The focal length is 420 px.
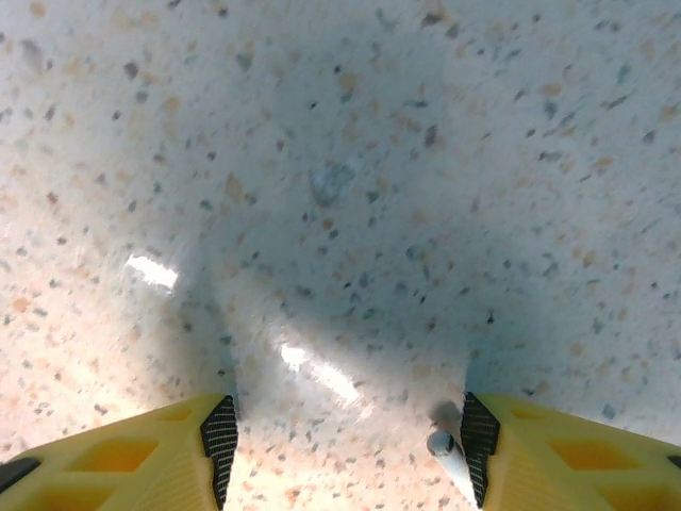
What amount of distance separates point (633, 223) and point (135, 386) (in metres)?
0.111

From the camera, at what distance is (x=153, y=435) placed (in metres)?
0.070

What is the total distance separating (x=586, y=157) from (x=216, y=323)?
0.261ft

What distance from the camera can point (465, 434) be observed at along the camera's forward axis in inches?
3.58

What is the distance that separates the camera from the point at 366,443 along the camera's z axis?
0.099 meters

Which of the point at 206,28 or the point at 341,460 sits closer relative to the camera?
the point at 206,28

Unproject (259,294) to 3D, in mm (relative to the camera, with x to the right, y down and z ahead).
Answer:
(-17, 7, 86)

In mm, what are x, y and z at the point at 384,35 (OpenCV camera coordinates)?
(7, -38, 69)

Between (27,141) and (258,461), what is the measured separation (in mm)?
85

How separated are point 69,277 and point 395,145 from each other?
7.1 centimetres

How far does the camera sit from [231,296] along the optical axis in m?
0.086

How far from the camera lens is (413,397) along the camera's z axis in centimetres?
9.4

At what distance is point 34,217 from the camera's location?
0.081m

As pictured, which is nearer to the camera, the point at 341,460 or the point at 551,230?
the point at 551,230

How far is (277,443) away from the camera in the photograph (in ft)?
0.326

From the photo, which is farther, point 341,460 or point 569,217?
point 341,460

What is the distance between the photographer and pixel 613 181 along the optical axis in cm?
7.7
